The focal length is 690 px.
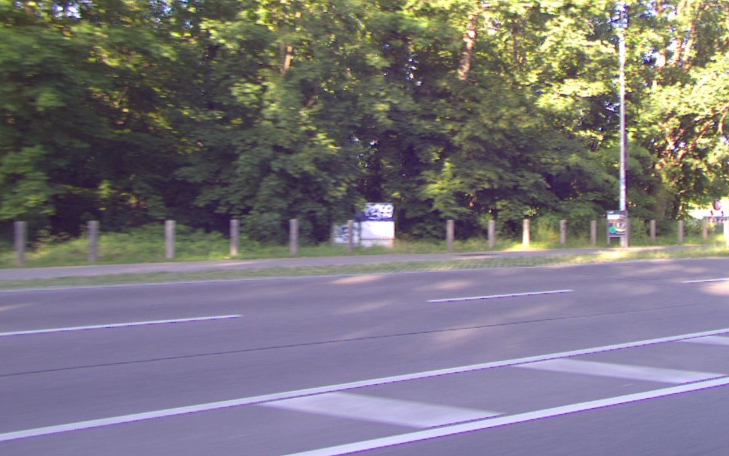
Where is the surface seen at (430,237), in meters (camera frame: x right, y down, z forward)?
(2.01, 0.29, 21.50)

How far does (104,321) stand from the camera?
286 inches

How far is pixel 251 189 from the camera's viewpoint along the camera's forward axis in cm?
1996

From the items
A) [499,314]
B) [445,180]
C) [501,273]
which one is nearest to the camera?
[499,314]

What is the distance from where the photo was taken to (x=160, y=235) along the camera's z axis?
17938 millimetres

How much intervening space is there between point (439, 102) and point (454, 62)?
6.23 feet

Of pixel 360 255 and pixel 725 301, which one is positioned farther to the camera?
pixel 360 255

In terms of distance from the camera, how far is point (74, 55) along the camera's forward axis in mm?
15710

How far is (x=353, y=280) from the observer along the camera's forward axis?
36.1ft

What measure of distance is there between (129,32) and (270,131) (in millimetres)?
4317

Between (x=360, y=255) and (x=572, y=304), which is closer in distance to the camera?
(x=572, y=304)

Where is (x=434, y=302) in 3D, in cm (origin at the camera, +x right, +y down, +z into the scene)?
(93, 94, 928)

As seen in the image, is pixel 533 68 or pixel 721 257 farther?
pixel 533 68

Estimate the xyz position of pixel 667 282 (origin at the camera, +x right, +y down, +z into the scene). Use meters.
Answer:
(5.17, 0.89, 11.96)

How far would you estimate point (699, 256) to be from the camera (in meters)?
17.2

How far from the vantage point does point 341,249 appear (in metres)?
18.1

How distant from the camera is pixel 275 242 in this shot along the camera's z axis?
61.5 feet

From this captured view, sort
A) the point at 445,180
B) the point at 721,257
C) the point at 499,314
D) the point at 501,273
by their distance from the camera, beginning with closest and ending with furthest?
1. the point at 499,314
2. the point at 501,273
3. the point at 721,257
4. the point at 445,180

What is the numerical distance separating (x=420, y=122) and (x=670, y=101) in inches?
381

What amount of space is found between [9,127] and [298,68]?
7015mm

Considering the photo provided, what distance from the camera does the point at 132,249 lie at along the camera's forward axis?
15.8 metres

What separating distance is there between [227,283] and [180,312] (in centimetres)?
242

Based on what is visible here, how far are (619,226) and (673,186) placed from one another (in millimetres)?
8009
